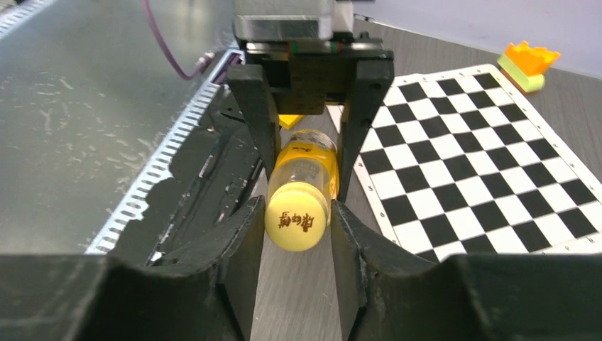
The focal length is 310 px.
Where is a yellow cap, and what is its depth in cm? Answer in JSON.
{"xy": [297, 205], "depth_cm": 14.5}
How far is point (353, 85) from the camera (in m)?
0.180
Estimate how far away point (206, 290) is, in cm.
6.1
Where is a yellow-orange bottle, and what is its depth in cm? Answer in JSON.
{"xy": [304, 180], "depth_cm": 15.8}
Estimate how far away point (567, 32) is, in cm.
57.7
